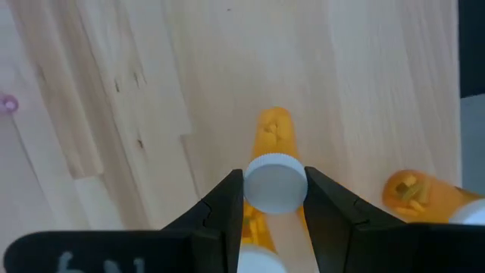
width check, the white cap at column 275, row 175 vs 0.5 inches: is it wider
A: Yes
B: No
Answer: A
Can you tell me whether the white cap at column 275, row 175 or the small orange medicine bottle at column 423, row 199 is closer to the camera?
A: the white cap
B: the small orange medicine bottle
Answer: A
